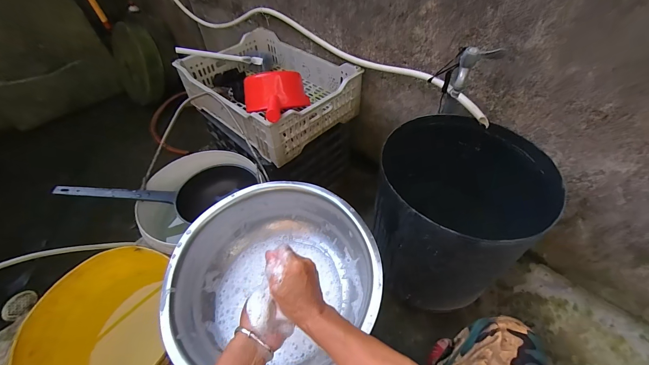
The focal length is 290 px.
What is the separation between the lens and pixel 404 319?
0.842 meters

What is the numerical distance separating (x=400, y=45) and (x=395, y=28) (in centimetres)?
4.4

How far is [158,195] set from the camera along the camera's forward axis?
28.23 inches

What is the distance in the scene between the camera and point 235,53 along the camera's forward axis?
1.151 m

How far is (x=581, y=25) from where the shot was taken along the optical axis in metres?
0.541

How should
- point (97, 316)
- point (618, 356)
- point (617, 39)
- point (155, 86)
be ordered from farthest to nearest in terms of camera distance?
point (155, 86)
point (618, 356)
point (97, 316)
point (617, 39)

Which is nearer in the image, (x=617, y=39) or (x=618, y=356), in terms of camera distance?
(x=617, y=39)

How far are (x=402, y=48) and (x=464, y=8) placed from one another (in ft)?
0.617

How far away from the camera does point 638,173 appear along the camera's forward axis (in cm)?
61.0

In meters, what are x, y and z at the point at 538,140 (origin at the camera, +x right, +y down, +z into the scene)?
(0.525, -0.103, 0.705)

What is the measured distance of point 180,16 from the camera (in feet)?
5.532

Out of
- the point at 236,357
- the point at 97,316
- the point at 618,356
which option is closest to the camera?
the point at 236,357

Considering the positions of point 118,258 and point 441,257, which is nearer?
point 441,257

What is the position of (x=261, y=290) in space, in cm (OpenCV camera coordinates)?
(-8.7, 15.0, 39.8)

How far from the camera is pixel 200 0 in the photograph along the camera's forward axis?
137.6 cm

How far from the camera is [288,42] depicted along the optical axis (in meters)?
1.114

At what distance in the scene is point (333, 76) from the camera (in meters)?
1.033

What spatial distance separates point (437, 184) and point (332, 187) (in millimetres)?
499

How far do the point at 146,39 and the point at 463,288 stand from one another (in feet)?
6.762

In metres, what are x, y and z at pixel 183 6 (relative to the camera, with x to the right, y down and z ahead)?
(-0.659, -0.827, 1.351)

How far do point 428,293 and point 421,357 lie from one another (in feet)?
0.666

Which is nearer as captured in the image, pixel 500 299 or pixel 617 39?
pixel 617 39

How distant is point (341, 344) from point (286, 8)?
106.9cm
